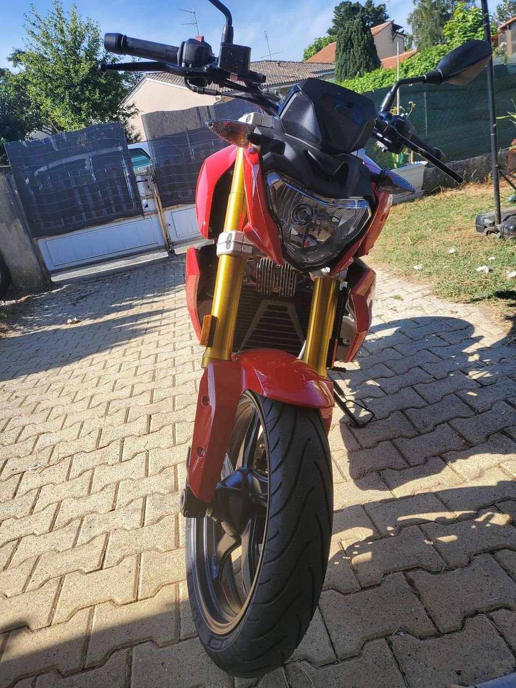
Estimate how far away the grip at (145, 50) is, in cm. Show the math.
Edge pixels: (103, 40), (177, 57)
Actual size ≈ 15.4 cm
Apparent size = √((177 - 103)² + (57 - 40)²) = 76 px
Focal length ≈ 520 px
Distance from the camera = focal length × actual size / apparent size = 520 × 15.4 / 76 = 105.4 cm
